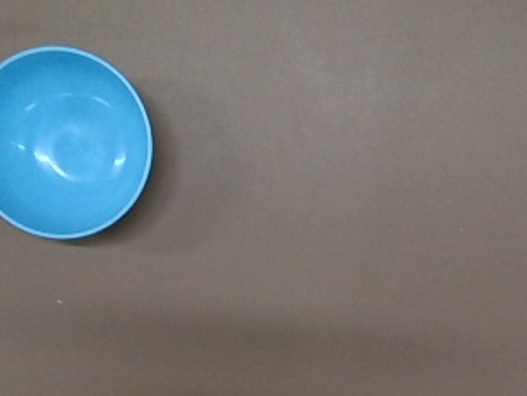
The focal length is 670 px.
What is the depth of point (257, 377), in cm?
55.5
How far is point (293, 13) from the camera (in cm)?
51.4
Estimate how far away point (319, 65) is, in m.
0.520
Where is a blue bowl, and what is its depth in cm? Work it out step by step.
Position in the image: (59, 139)
Opposite edges: (58, 47), (58, 238)
Size in pixels = 238 − 47 = 191 px
Real size ≈ 13.5 cm
Depth = focal length × real size / size in pixels = 670 × 13.5 / 191 = 47.4 cm
